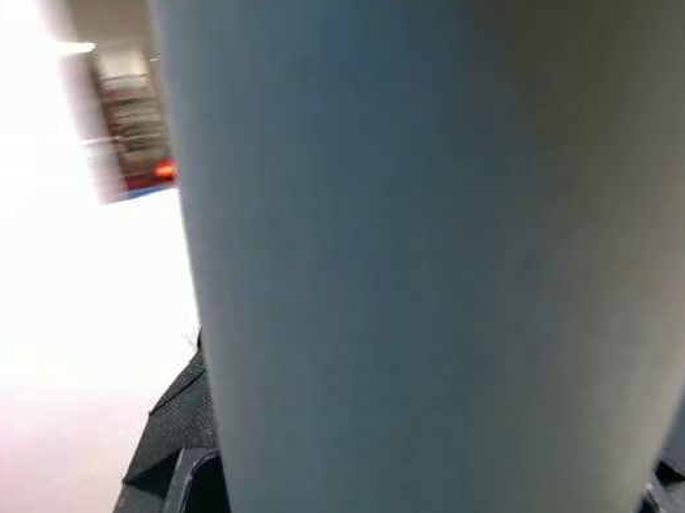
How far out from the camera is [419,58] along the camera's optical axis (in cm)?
3.9

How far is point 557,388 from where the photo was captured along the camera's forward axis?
0.169 feet

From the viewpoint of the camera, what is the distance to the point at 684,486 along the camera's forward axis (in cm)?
6.7

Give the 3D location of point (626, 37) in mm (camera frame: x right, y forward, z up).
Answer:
(21, 39, 16)

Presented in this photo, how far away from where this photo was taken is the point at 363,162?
0.137 feet

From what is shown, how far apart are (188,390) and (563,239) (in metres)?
0.06

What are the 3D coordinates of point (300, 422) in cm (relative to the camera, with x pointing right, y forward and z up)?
(-0.4, 5.6, -1.7)

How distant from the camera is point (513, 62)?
3.9cm

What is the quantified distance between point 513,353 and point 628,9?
0.03 metres

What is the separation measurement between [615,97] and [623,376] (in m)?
0.03

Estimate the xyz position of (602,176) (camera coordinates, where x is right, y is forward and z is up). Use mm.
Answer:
(21, 43, 6)

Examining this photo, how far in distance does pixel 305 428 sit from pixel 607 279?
0.106ft

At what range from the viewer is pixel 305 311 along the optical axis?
49 millimetres

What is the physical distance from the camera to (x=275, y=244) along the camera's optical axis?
0.05 m

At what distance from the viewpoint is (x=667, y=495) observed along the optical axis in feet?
0.21

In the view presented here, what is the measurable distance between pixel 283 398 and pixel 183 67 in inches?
1.32

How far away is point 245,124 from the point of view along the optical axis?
0.144 ft
